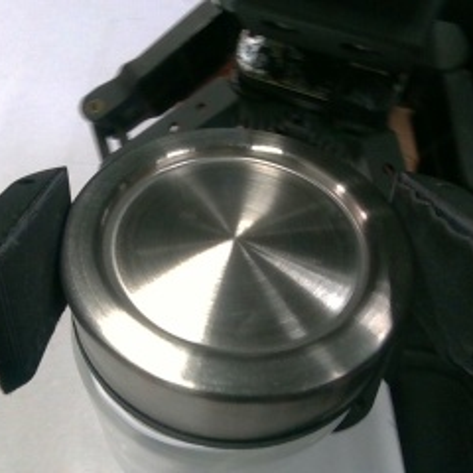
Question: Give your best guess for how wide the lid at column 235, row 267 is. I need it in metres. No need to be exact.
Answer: Approximately 0.07 metres.

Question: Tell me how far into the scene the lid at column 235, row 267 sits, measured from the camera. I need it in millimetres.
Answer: Approximately 85 millimetres.

